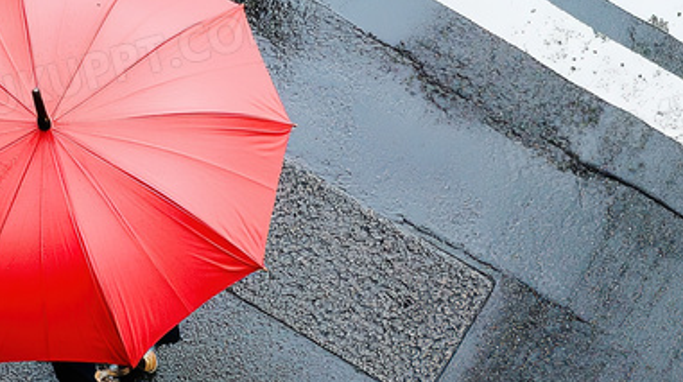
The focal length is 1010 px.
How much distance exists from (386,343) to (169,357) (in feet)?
4.48

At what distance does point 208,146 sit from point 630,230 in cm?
335

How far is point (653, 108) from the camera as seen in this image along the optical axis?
7.00 meters

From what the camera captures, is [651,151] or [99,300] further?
[651,151]

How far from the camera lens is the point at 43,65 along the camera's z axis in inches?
178

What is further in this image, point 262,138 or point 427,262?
point 427,262

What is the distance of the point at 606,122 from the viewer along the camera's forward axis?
6967mm

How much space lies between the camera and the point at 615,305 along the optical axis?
6508mm

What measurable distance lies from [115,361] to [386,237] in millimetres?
2532

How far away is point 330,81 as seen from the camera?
23.2 feet

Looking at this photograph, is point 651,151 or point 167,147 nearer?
point 167,147

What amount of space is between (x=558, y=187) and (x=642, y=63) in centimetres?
115

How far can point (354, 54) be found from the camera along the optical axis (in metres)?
7.14

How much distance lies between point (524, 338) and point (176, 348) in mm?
2211

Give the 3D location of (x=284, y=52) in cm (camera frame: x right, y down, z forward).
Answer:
(-40, -96, 714)

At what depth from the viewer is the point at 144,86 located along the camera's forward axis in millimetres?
4507

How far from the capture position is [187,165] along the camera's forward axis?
4455mm

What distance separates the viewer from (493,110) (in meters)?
6.98

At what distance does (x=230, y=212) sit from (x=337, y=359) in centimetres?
211

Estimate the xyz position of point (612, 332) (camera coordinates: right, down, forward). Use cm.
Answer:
(175, 91, 645)

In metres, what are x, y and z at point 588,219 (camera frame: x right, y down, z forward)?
(1.66, 0.19, 6.71)
